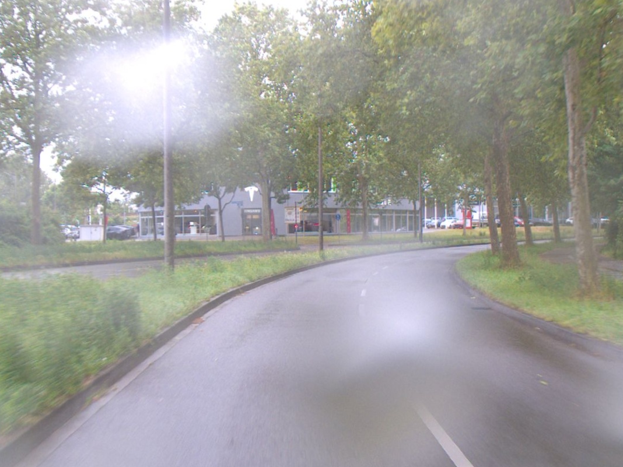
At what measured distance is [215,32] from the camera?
51.9 metres

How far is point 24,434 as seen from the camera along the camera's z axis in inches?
252

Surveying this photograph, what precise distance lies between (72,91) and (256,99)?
1606 cm

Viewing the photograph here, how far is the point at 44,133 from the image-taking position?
39218 mm

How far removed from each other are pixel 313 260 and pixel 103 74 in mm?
12341

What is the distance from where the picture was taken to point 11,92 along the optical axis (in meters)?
37.4

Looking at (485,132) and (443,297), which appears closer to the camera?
(443,297)

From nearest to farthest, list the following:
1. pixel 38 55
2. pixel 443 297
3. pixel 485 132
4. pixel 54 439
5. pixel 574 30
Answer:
pixel 54 439, pixel 574 30, pixel 443 297, pixel 485 132, pixel 38 55

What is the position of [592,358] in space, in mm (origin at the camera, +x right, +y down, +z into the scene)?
(3711, 1584, 12618)

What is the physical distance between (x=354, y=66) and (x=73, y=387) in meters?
26.9

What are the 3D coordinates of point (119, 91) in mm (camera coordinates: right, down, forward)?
(-8340, -5895, 40563)

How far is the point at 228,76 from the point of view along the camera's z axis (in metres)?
50.6

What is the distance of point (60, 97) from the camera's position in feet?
145

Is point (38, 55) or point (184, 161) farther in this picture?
point (184, 161)

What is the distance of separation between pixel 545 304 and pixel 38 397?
13532 mm

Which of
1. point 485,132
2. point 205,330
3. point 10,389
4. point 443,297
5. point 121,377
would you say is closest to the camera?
point 10,389

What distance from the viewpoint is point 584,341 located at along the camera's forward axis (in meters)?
14.1

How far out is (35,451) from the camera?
673 cm

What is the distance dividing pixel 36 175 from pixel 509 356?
104ft

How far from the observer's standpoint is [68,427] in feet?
24.2

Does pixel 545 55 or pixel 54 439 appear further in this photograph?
pixel 545 55

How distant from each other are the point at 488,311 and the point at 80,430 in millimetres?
14865

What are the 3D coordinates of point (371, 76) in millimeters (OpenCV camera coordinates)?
(2255, -5650, 35549)
